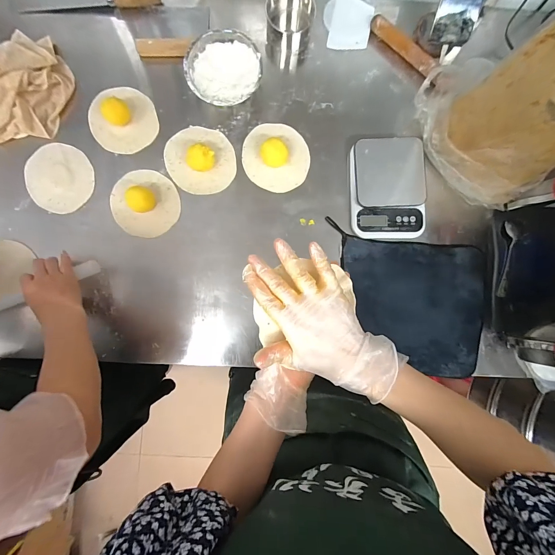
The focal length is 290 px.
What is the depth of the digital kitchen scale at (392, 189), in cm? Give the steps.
Opposite edges: (387, 137), (388, 240)
Actual size: about 20.9 cm
Apparent size = sqrt((388 - 387)^2 + (240 - 137)^2) = 103 px
Depth = focal length * actual size / apparent size = 290 * 20.9 / 103 = 58.8 cm
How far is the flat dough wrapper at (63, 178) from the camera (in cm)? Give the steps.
Opposite edges: (59, 142), (59, 214)
Actual size: about 14.4 cm
Apparent size = 214 - 142 = 72 px
Depth = focal length * actual size / apparent size = 290 * 14.4 / 72 = 58.0 cm
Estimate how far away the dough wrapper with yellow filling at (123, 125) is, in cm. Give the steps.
Opposite edges: (87, 120), (158, 121)
Actual size: about 14.0 cm
Apparent size = sqrt((158 - 87)^2 + (121 - 120)^2) = 71 px
Depth = focal length * actual size / apparent size = 290 * 14.0 / 71 = 57.2 cm
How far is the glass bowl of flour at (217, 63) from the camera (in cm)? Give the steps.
Opposite edges: (183, 67), (262, 67)
Actual size: about 15.6 cm
Apparent size = 262 - 183 = 79 px
Depth = focal length * actual size / apparent size = 290 * 15.6 / 79 = 57.3 cm
